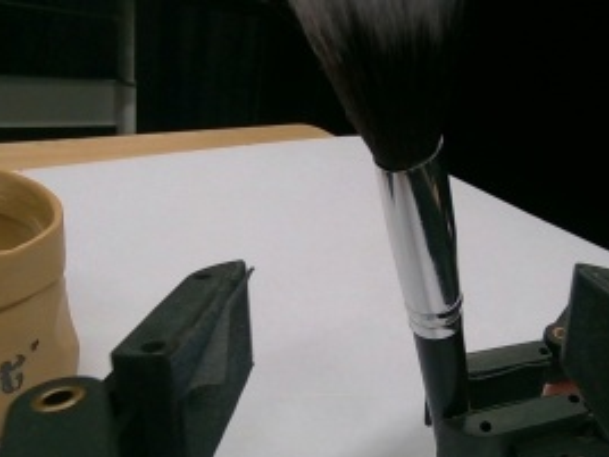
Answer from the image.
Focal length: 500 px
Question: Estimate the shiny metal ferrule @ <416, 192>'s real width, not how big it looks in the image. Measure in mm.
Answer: Best guess: 12 mm.

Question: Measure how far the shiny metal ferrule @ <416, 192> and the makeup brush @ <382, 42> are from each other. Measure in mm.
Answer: Around 27 mm, point to point.

